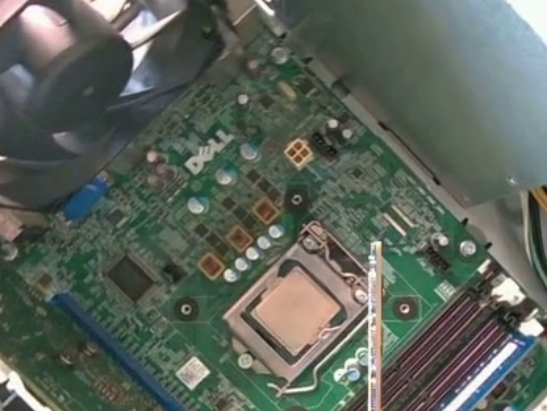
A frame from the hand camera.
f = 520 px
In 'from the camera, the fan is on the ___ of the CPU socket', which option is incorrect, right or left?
Right.
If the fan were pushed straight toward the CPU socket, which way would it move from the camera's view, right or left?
Right.
